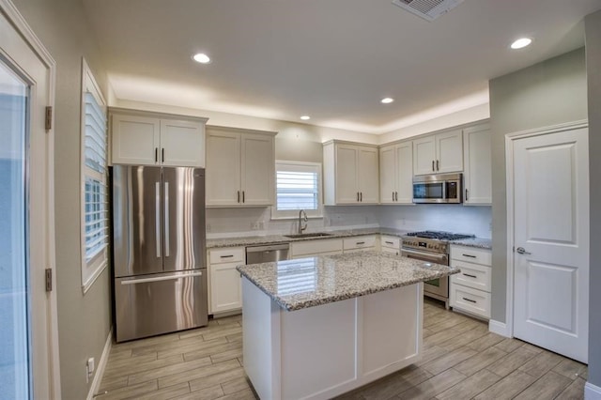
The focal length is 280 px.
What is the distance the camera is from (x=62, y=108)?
5.11ft

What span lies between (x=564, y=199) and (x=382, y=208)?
312 cm

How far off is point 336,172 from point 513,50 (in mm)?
2725

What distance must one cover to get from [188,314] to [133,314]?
21.8 inches

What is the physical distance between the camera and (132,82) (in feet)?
10.5

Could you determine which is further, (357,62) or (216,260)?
(216,260)

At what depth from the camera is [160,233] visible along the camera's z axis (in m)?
3.13

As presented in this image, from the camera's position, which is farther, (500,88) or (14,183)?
(500,88)

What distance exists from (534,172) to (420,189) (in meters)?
1.62

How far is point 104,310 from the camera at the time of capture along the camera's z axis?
2.70m

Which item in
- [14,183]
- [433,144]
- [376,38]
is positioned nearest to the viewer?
[14,183]

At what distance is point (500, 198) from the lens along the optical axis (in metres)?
3.07

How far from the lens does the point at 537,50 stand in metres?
2.53

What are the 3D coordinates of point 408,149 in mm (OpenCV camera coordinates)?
(1748, -817, 4598)

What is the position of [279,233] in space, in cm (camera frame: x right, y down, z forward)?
(-34, 54, 459)

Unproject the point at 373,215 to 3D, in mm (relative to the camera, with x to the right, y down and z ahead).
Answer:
(1438, 306, 5590)

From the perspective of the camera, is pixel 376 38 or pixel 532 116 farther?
pixel 532 116

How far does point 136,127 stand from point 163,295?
1894mm

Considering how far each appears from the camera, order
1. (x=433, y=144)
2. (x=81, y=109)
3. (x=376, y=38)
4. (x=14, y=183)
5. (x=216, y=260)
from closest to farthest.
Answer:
(x=14, y=183), (x=81, y=109), (x=376, y=38), (x=216, y=260), (x=433, y=144)

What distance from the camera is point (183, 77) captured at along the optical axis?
10.0 ft

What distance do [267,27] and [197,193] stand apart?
6.36 ft

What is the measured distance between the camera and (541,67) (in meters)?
2.74

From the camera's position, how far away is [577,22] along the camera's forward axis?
7.00 ft
